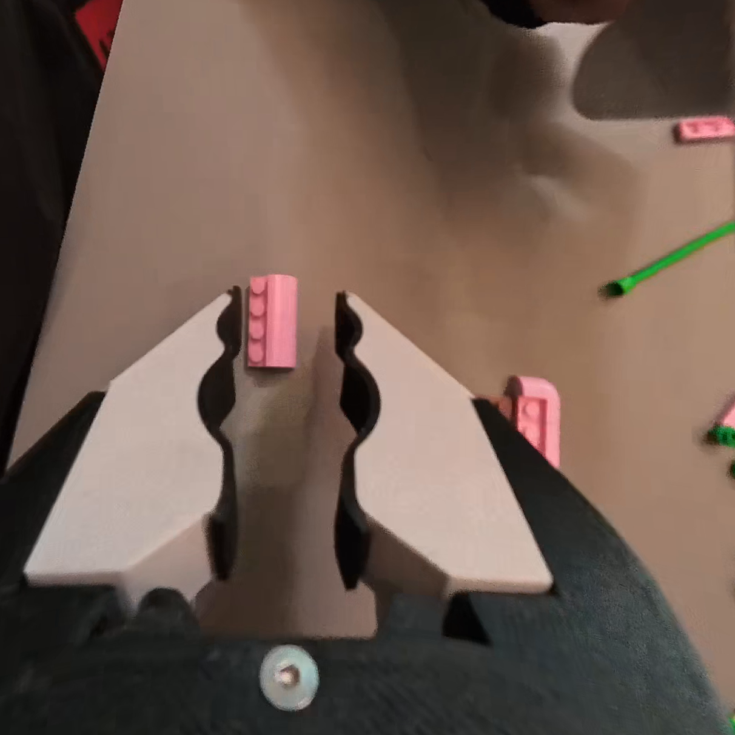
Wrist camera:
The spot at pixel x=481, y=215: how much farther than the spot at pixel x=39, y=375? I'd say 0.035 m.
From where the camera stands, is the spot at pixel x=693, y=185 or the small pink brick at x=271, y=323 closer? The nearer one is the small pink brick at x=271, y=323.
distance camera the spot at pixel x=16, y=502 It's roughly 0.066 m from the lens.
